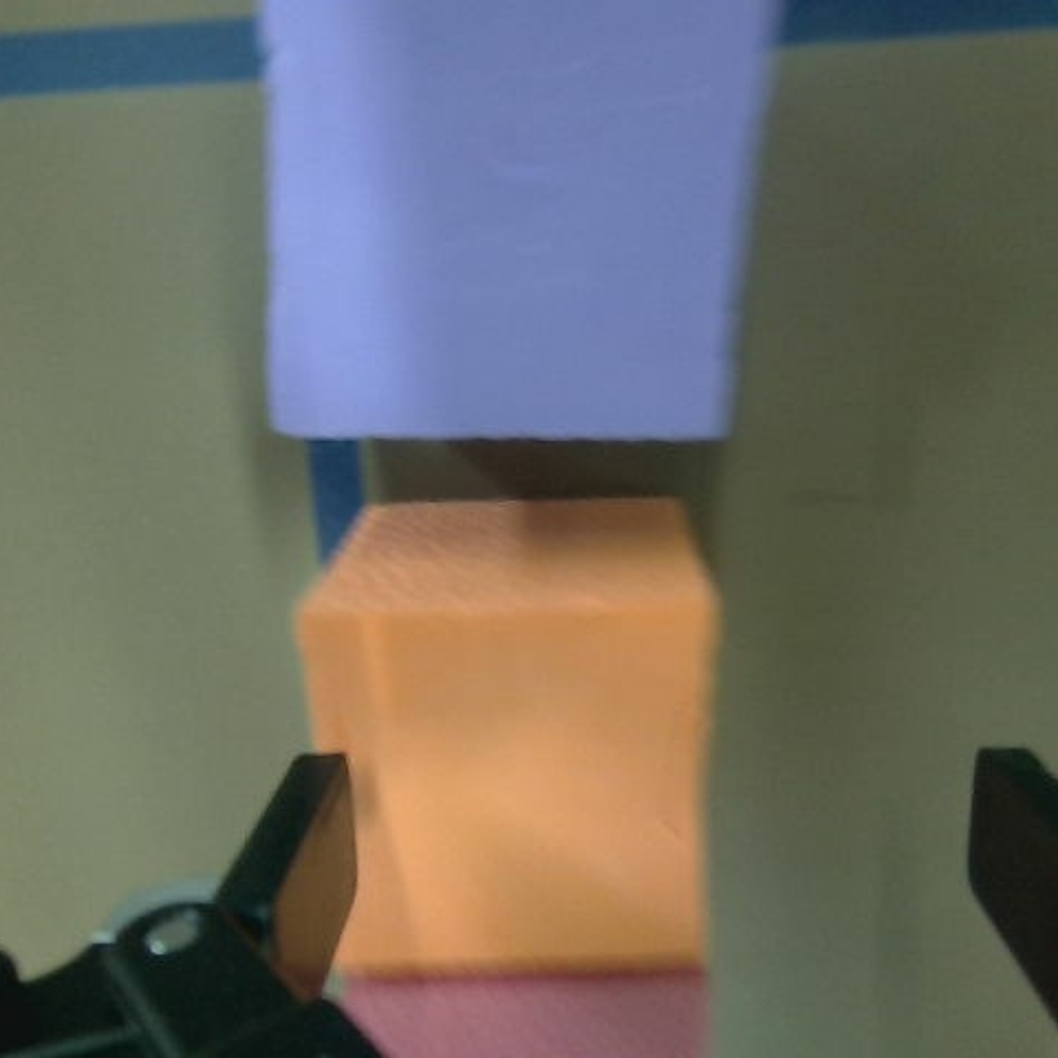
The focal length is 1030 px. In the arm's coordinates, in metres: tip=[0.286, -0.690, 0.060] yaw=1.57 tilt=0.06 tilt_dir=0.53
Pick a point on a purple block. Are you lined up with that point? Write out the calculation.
Purple block: pixel (512, 181)
Spot straight below the gripper: (660, 776)
Error right in the image: about -0.018 m
Error up in the image: about 0.086 m
Image right, in the arm's axes = (cos(yaw), sin(yaw)) = (cos(1.57), sin(1.57)) = (0.001, 1.000)
Image up, in the arm's axes = (-sin(yaw), cos(yaw)) = (-1.000, 0.001)
Move = error right * image right + error up * image up = -0.018 * (0.001, 1.000) + 0.086 * (-1.000, 0.001) = (-0.086, -0.018) m
Goal = tip + move = (0.286, -0.690) + (-0.086, -0.018) = (0.200, -0.708) m
Distance to move = sqrt((-0.086)^2 + (-0.018)^2) = 0.088 m
Lined up (within 0.02 m)? 0.088 >= 0.02, so no
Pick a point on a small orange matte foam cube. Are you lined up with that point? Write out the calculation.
Small orange matte foam cube: pixel (508, 651)
Spot straight below the gripper: (660, 776)
Error right in the image: about -0.022 m
Error up in the image: about 0.022 m
Image right, in the arm's axes = (cos(yaw), sin(yaw)) = (cos(1.57), sin(1.57)) = (0.001, 1.000)
Image up, in the arm's axes = (-sin(yaw), cos(yaw)) = (-1.000, 0.001)
Move = error right * image right + error up * image up = -0.022 * (0.001, 1.000) + 0.022 * (-1.000, 0.001) = (-0.022, -0.022) m
Goal = tip + move = (0.286, -0.690) + (-0.022, -0.022) = (0.264, -0.712) m
Distance to move = sqrt((-0.022)^2 + (-0.022)^2) = 0.031 m
Lined up (within 0.02 m)? 0.031 >= 0.02, so no
